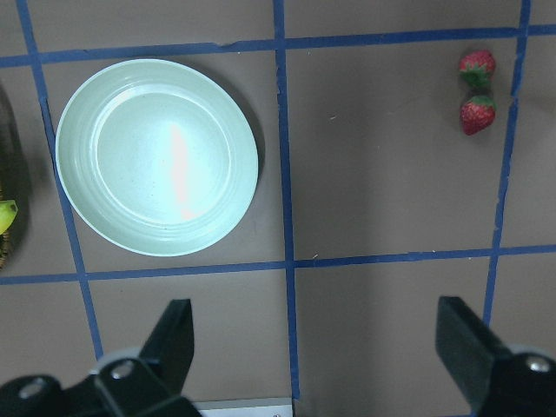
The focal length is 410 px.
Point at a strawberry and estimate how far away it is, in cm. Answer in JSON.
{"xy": [478, 113], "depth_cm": 39.3}
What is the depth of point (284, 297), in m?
0.480
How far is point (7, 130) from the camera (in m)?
0.410
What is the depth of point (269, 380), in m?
0.517
